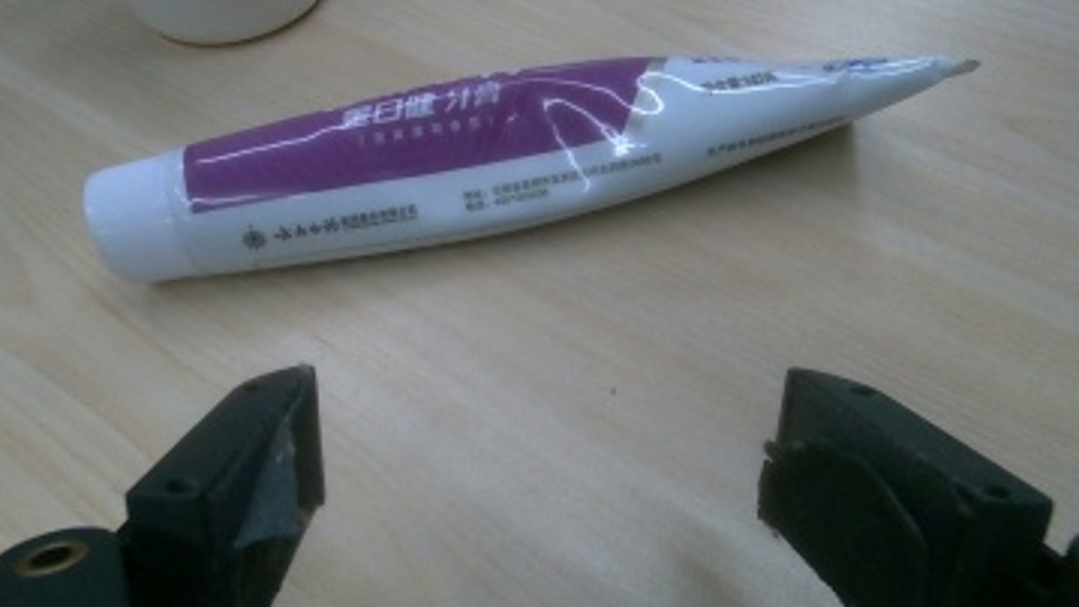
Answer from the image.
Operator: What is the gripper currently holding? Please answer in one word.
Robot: Nothing
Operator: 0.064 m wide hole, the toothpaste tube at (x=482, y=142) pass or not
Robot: yes
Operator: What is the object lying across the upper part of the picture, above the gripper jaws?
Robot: A tube of toothpaste
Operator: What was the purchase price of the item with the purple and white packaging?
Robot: The purchase price cannot be determined from the photo.
